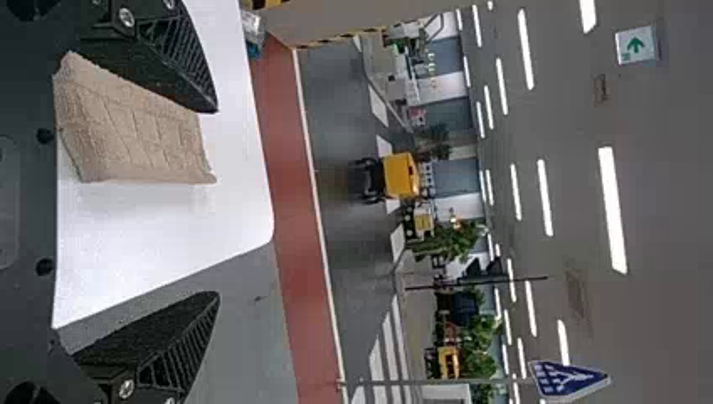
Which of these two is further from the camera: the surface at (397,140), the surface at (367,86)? The surface at (397,140).
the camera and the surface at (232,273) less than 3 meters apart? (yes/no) Yes.
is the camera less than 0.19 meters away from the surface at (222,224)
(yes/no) No.
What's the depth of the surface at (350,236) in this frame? 4.10 meters.
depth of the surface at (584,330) 4.96 meters.
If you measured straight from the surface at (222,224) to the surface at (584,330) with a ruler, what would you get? 5.82 meters.
